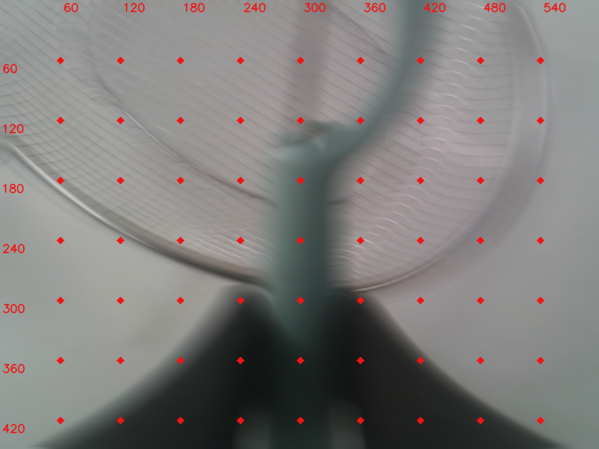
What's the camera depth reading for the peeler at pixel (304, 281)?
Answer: Approximately 102 mm.
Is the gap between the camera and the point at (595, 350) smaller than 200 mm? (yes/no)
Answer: No.
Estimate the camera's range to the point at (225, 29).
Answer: Approximately 273 mm.
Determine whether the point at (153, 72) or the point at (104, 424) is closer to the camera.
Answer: The point at (104, 424).
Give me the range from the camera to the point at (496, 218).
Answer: Approximately 208 mm.
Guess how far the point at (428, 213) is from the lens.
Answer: Approximately 270 mm.
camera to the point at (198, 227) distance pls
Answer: Approximately 261 mm.
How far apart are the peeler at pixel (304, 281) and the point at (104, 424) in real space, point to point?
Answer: Approximately 49 mm.
